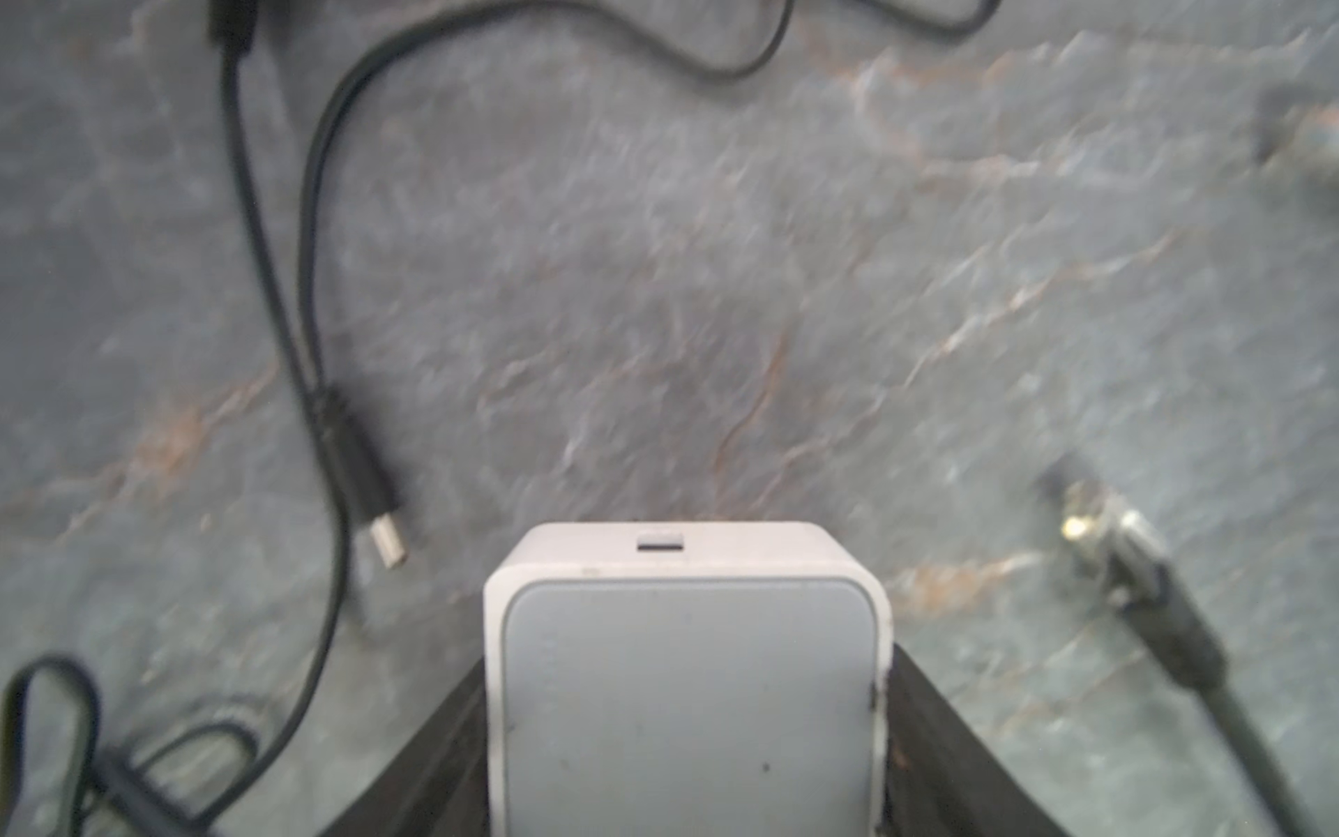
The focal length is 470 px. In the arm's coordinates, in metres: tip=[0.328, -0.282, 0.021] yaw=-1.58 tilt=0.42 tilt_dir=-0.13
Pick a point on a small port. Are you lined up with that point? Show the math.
Small port: pixel (662, 542)
Spot straight below the gripper: (674, 684)
Error right in the image ≈ -0.002 m
Error up in the image ≈ 0.029 m
Image right, in the arm's axes = (cos(yaw), sin(yaw)) = (cos(-1.58), sin(-1.58)) = (-0.009, -1.000)
Image up, in the arm's axes = (-sin(yaw), cos(yaw)) = (1.000, -0.009)
Move = error right × image right + error up × image up = -0.002 × (-0.009, -1.000) + 0.029 × (1.000, -0.009) = (0.029, 0.002) m
Goal = tip + move = (0.328, -0.282) + (0.029, 0.002) = (0.357, -0.280) m
Length of the move = √(0.029² + 0.002²) = 0.029 m
Lined up (within 0.02 m)? 0.029 ≥ 0.02, so no
